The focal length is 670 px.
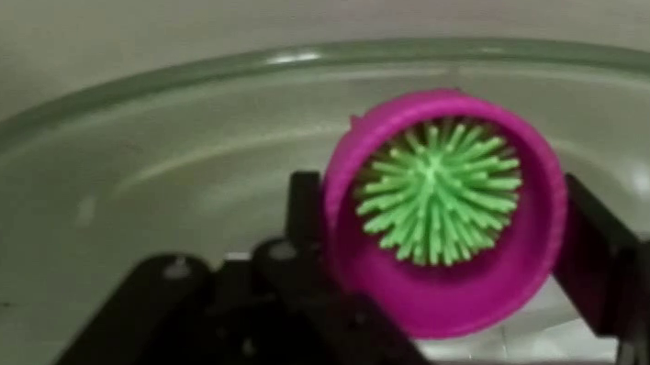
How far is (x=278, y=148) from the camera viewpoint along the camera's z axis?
0.22 metres

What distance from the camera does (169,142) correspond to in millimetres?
210

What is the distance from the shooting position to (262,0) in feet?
0.55

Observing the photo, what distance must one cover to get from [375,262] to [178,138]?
77 millimetres

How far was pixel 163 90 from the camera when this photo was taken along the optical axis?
17.3cm

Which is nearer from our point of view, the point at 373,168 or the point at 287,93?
the point at 373,168

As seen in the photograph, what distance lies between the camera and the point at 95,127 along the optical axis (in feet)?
0.63

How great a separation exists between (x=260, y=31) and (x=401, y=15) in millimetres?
38

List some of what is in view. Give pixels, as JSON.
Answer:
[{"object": "glass turntable", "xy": [504, 49]}]

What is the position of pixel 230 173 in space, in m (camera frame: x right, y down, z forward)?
(-0.033, -0.003, 0.236)

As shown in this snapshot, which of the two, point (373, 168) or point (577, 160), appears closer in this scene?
point (373, 168)

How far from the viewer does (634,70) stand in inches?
7.06

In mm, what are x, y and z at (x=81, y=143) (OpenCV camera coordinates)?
(-75, -12, 205)

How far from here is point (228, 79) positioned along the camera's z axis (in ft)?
0.56

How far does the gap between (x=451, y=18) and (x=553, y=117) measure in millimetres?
51

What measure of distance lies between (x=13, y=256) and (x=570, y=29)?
24.3cm

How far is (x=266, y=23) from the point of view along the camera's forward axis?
0.18 m

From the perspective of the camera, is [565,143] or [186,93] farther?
[565,143]
